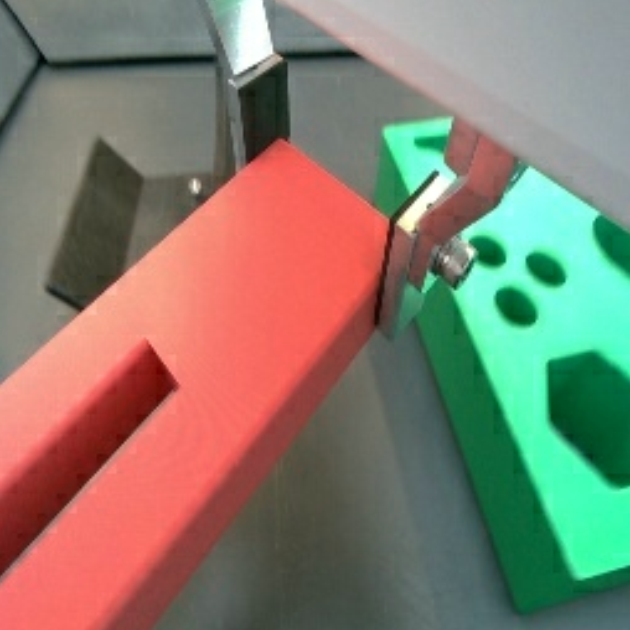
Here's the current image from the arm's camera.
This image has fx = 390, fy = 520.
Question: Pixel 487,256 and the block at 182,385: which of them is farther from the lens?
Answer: pixel 487,256

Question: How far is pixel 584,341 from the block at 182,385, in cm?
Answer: 18.8 centimeters

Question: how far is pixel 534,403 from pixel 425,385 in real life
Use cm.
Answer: 6.9 centimeters

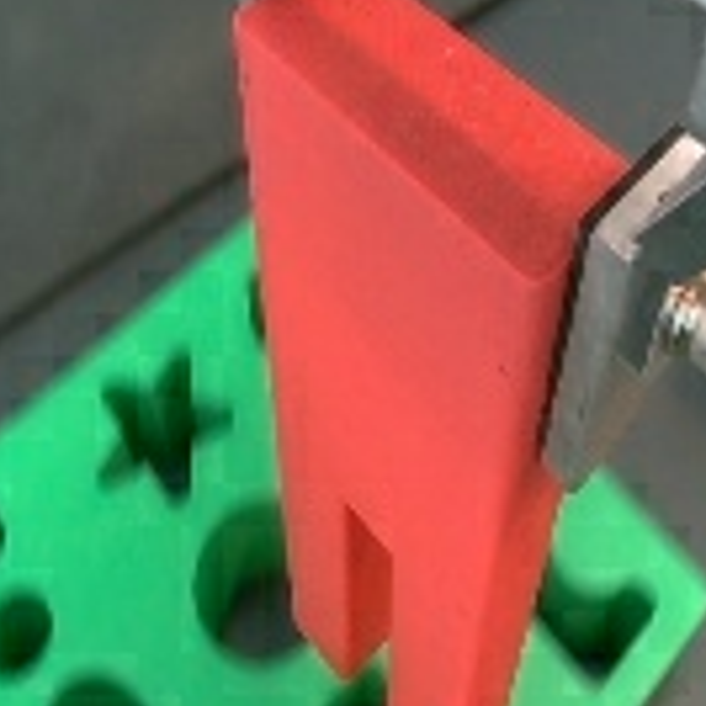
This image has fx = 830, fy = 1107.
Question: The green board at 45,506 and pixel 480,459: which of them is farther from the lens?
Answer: the green board at 45,506

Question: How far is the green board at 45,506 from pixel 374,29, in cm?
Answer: 23.8 centimeters

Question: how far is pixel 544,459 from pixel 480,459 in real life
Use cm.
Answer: 1.0 centimeters

